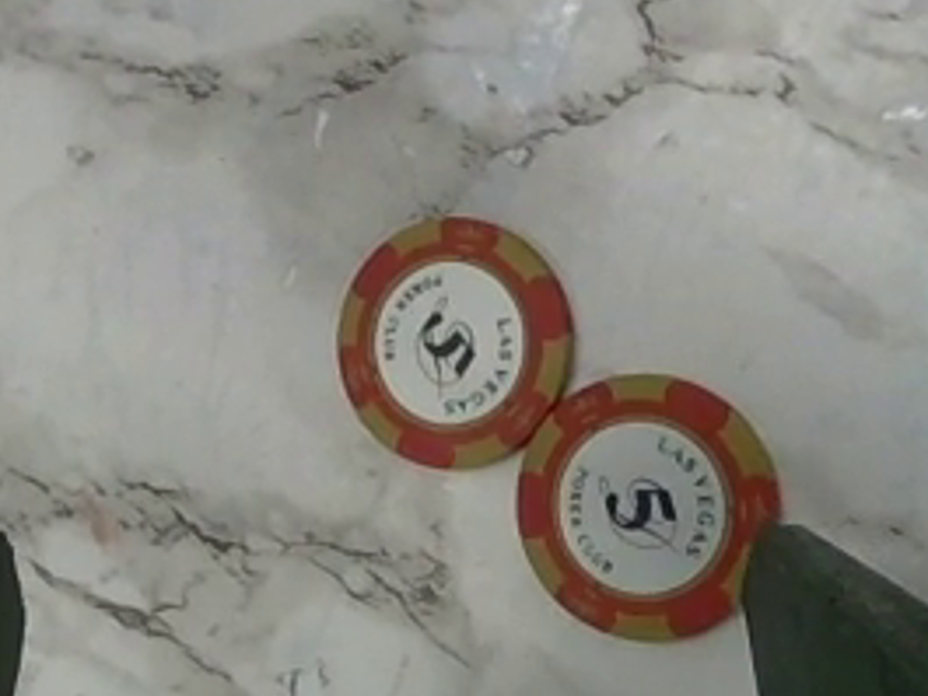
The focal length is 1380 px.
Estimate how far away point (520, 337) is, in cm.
21.4
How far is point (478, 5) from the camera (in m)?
0.219
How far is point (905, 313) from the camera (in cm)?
19.1
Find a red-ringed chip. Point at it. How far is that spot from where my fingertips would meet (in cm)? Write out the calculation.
Where the fingertips would meet: pixel (380, 563), depth ≈ 14.9 cm
Red-ringed chip: pixel (649, 480), depth ≈ 20.6 cm
Ahead = object depth − fingertip depth = 20.6 − 14.9 = 5.7 cm
Right of the fingertips ≈ 3.8 cm
Down from the fingertips ≈ -0.5 cm
Total distance = √(ahead² + right² + down²) = √(5.7² + 3.8² + (-0.5)²) = 6.9 cm
